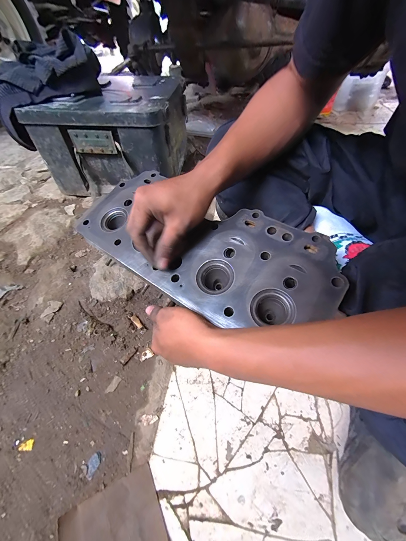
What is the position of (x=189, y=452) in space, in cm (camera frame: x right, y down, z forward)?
(-1.6, 22.3, 26.4)

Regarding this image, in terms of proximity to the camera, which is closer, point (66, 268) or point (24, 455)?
point (24, 455)

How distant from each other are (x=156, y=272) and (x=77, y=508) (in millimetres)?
273

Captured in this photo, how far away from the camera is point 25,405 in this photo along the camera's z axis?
303 millimetres

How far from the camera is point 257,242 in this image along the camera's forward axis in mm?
297

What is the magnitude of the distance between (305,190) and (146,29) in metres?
1.032

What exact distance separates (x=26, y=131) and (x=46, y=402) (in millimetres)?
644

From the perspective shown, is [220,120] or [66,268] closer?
[66,268]

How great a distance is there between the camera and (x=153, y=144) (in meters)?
0.538

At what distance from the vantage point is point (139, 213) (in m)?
0.264

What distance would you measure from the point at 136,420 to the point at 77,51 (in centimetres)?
82.2

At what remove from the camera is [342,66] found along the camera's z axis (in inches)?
10.66

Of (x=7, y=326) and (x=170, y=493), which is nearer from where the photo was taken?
(x=170, y=493)

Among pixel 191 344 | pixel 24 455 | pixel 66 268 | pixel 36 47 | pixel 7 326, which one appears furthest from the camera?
pixel 36 47

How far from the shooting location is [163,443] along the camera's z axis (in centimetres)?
27.0

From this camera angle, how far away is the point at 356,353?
15.1cm

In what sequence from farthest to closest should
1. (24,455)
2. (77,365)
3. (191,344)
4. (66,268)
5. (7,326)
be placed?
(66,268) > (7,326) > (77,365) > (24,455) > (191,344)

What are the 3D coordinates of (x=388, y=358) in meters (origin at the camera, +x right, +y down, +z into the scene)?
(0.119, 0.057, 0.139)

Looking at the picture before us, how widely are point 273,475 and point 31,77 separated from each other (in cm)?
90.4

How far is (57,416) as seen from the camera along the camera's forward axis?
0.293 metres

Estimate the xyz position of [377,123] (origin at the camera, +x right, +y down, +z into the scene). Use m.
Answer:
(0.879, -0.739, 1.090)

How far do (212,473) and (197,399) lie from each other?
78 millimetres

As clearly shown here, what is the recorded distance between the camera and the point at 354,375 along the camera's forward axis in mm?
149
